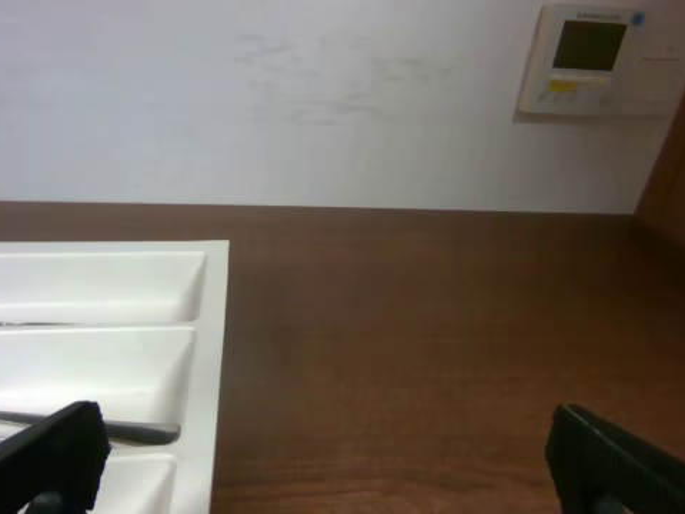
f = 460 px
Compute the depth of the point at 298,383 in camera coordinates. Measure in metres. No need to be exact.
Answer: 0.34 metres
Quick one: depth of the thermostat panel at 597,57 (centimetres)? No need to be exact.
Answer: 57 centimetres
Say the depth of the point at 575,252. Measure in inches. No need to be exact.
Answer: 23 inches
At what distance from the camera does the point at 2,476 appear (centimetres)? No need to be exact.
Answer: 6 centimetres
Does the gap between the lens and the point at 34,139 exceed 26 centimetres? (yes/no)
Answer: yes
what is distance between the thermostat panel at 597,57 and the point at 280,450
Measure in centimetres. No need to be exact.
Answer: 58 centimetres
